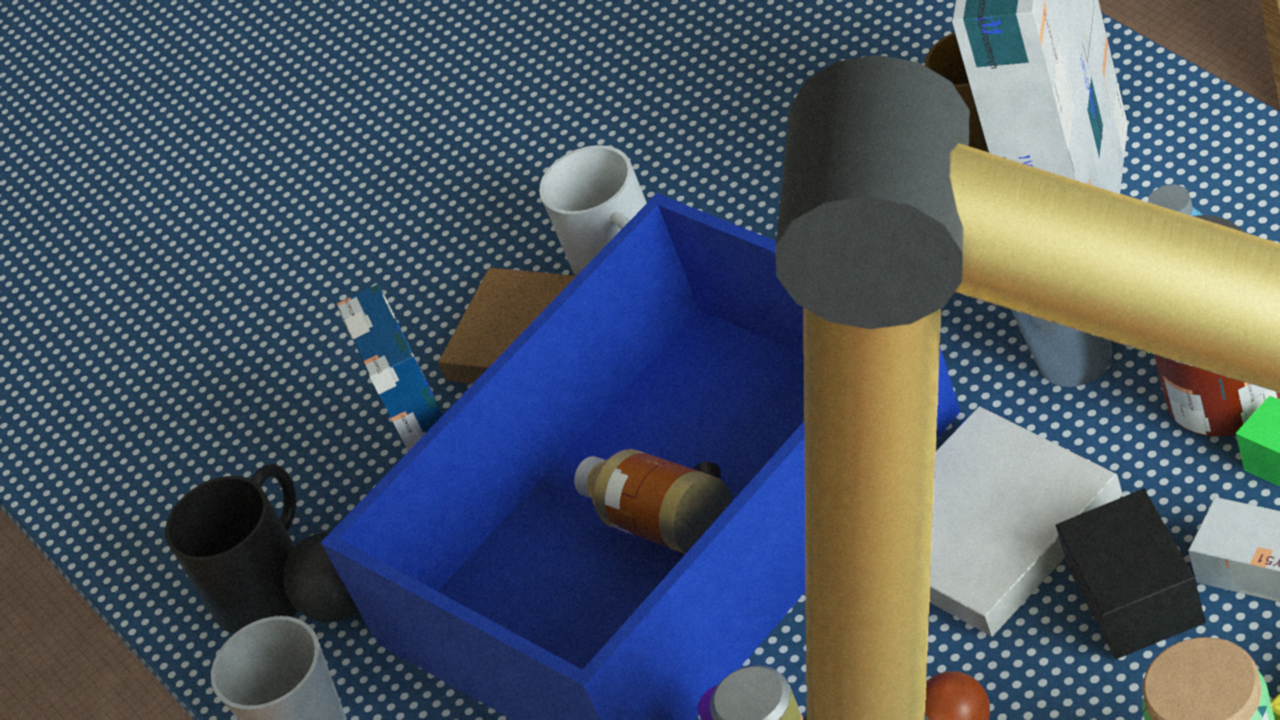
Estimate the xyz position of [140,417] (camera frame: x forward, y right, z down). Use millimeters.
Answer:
(2515, -406, 47)

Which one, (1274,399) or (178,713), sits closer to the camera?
(1274,399)

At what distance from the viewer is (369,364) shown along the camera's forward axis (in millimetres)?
2238

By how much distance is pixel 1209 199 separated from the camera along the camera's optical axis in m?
2.340

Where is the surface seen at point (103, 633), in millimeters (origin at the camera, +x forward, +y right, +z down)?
(3654, -634, 323)

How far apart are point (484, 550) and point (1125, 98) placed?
2.045 feet

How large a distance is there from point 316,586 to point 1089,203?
980 mm

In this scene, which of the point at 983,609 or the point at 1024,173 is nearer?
the point at 1024,173

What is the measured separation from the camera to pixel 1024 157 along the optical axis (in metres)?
2.197

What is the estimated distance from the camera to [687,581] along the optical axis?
2082 millimetres

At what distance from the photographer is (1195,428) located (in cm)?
217.8

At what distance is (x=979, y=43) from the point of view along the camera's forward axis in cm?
212.2

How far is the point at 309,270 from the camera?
2579 millimetres

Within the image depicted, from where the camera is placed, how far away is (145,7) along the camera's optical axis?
9.508 feet

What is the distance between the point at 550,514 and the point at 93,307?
0.532 m

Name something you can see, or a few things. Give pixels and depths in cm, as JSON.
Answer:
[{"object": "box", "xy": [390, 364], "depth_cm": 223.2}]

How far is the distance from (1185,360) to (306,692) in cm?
89.6

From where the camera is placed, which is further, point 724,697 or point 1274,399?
point 1274,399
